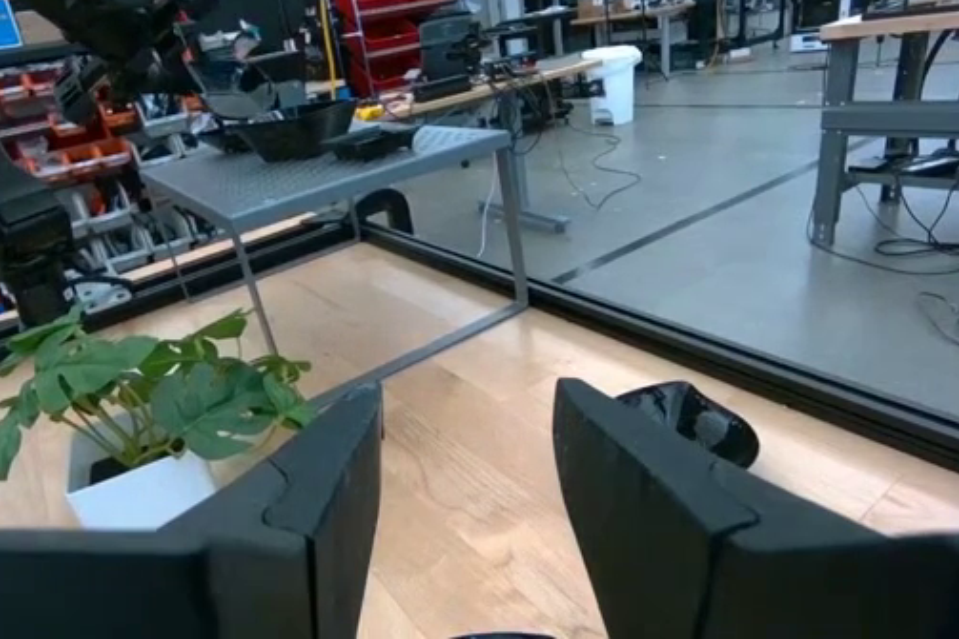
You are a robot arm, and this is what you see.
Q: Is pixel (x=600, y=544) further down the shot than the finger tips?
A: Yes.
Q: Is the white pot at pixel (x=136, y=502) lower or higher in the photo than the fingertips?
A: In the photo, the white pot at pixel (x=136, y=502) appears lower than the fingertips.
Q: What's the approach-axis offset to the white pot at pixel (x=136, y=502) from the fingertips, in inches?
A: Roughly 6.7 inches.
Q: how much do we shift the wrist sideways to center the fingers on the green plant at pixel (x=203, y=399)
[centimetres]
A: 10.8 centimetres left to line up with the green plant at pixel (x=203, y=399).
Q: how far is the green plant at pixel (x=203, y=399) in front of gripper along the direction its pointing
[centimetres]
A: It's 16.9 centimetres.
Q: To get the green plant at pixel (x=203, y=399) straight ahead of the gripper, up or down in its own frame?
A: In the tool frame, pointing straight at the green plant at pixel (x=203, y=399) requires the gripper to move down.
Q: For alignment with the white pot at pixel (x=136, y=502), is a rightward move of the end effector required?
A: No
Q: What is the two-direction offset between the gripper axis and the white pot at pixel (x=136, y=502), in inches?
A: The sideways and vertical offset from the gripper's axis to the white pot at pixel (x=136, y=502) is 6.0 inches left and 6.3 inches down.
